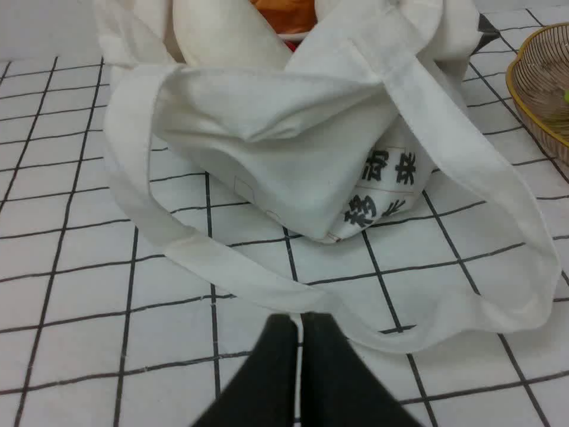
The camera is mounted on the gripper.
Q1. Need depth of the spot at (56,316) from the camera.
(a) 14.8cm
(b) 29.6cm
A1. b

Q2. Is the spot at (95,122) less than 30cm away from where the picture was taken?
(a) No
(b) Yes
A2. a

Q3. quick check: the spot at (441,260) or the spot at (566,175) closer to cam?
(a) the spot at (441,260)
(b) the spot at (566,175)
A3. a

